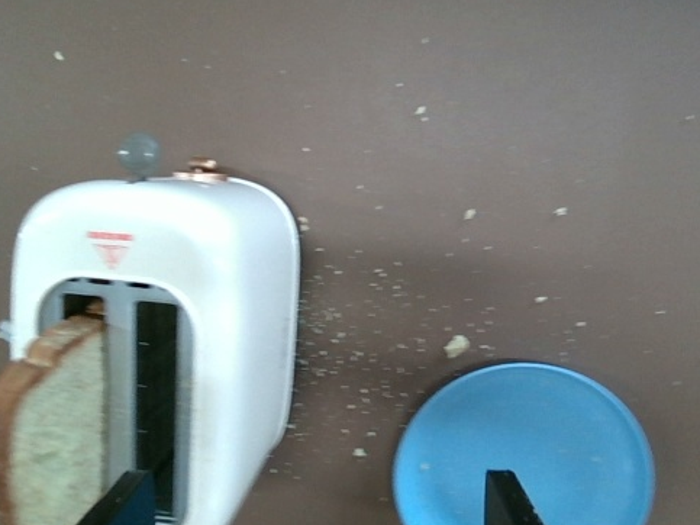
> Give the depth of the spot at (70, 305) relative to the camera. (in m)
Roughly 0.311 m.
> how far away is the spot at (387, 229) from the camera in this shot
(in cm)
Depth: 43.8 cm.
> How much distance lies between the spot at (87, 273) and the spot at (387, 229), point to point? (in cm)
Roughly 22.2 cm in a straight line.
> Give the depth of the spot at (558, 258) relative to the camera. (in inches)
It's 16.9 in away.
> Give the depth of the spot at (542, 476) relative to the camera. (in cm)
About 44.9 cm.
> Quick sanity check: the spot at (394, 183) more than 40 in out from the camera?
no
